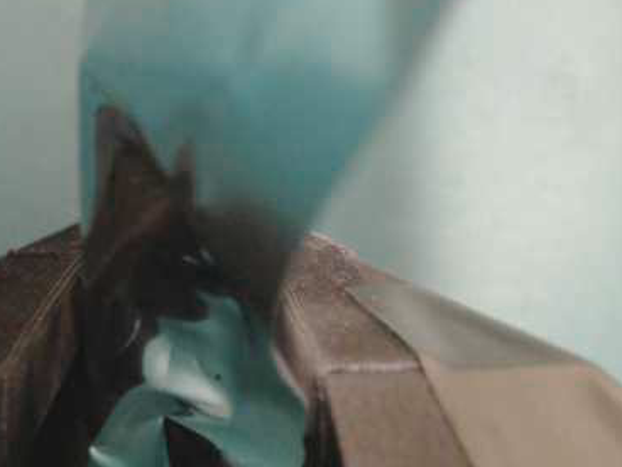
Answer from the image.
> From the camera, how far is pixel (438, 425)? A rough figure will do.
about 0.08 meters
> Distance of pixel (516, 2) from camera < 0.4 meters? Return a boolean.
true
> Please tell me the depth of pixel (550, 427) as seen from the camera. A rough figure will do.
about 0.08 meters
> Work out how far pixel (475, 242) is from the camera's viewpoint. A rough figure will do.
about 0.17 meters
> what depth is pixel (409, 444) at
A rough figure will do.
about 0.08 meters
> Depth to pixel (349, 21), please. A rough figure will do.
about 0.19 meters
> Does pixel (342, 198) fall at a range of less than 0.1 meters from the camera? Return a boolean.
false
